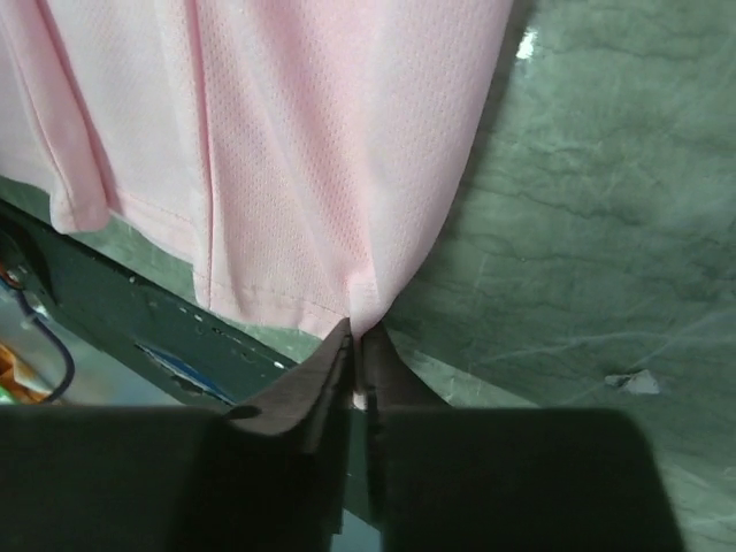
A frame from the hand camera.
hmm, the pink cloth at column 282, row 143... left of my hand or right?
[A] right
[B] left
Answer: B
Estimate how much forward motion is left before the fingertips draw even with the pink cloth at column 282, row 143. Answer in cm.
Answer: 1.8 centimetres
